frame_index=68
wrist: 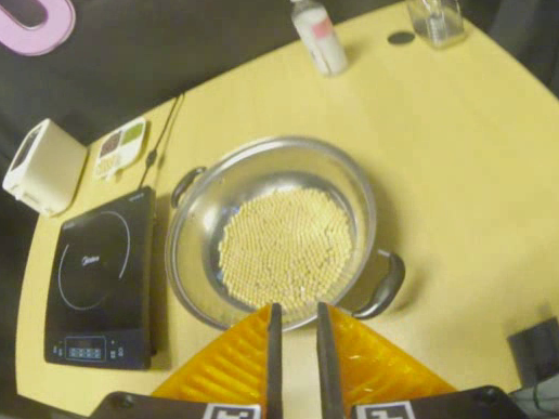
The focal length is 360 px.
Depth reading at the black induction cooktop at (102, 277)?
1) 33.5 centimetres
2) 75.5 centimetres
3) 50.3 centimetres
3
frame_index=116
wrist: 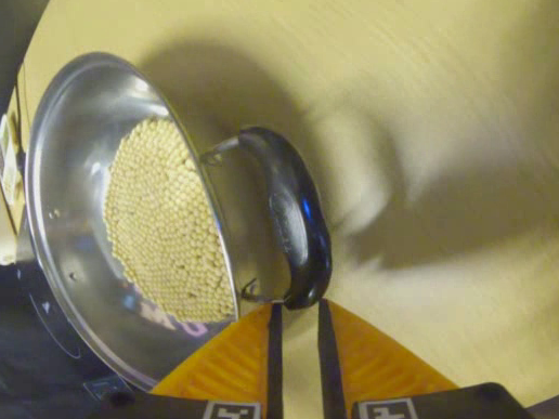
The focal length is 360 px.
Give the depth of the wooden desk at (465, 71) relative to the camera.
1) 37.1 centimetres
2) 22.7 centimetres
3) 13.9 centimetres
3
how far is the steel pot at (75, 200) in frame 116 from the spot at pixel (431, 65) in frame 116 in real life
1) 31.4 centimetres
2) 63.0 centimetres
1
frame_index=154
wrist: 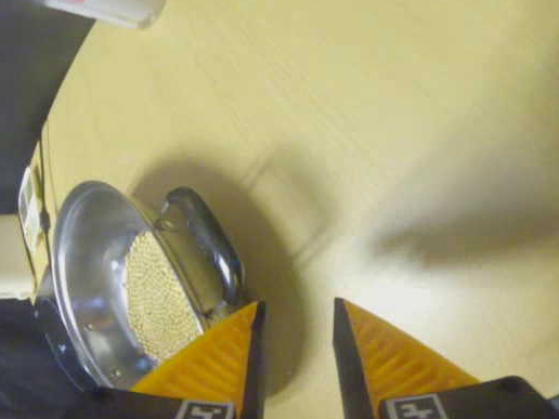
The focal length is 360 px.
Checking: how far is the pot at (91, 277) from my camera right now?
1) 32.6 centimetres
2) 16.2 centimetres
1
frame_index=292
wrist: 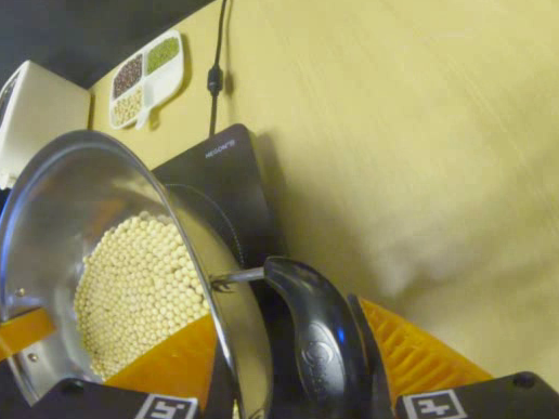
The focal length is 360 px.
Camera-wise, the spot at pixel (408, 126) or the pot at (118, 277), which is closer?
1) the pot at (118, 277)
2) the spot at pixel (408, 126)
1
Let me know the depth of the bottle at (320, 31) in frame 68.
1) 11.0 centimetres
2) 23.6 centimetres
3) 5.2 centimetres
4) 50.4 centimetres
4
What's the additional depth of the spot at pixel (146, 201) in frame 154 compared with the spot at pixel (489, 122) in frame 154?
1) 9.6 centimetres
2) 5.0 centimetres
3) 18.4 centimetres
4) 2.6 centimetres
3
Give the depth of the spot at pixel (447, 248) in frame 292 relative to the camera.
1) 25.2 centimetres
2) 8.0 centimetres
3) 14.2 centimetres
1
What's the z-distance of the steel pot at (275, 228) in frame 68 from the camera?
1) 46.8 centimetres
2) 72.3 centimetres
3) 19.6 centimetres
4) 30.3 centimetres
1
